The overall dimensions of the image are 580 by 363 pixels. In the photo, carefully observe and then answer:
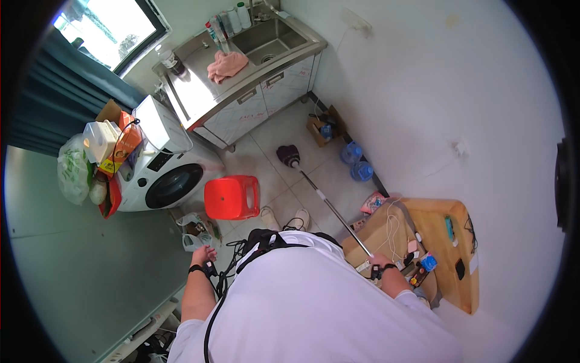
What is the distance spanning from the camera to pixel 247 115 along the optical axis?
41.21 inches

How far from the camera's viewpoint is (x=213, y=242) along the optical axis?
1269 mm

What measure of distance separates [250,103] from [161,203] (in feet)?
2.808

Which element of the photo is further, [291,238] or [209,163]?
[209,163]

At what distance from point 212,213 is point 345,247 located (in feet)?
2.848

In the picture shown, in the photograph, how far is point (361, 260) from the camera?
104.2 centimetres

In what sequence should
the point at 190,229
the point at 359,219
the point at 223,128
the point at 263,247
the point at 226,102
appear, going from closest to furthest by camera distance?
1. the point at 263,247
2. the point at 226,102
3. the point at 223,128
4. the point at 190,229
5. the point at 359,219

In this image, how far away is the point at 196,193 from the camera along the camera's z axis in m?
1.382

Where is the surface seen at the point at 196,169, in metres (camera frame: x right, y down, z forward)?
(-0.571, -0.094, 1.072)

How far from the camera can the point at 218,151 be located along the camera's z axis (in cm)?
142.3

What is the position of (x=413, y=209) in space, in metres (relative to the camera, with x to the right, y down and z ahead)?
(0.760, 0.146, 0.922)

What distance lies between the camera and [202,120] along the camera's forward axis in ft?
2.622

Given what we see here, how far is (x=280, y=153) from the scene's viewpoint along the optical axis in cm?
139.4

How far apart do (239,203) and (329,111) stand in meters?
0.931

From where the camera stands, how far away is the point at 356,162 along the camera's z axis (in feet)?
4.352

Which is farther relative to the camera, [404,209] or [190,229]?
[190,229]

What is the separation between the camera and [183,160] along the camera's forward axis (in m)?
0.889

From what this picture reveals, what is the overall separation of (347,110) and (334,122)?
176 millimetres

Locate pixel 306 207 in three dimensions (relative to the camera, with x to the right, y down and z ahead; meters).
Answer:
(0.153, 0.170, 1.416)

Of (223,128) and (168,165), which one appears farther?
(223,128)

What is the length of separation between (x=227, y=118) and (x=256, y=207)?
667 millimetres

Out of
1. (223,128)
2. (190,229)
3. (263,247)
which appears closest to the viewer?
(263,247)

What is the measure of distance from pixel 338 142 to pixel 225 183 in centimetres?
91.0
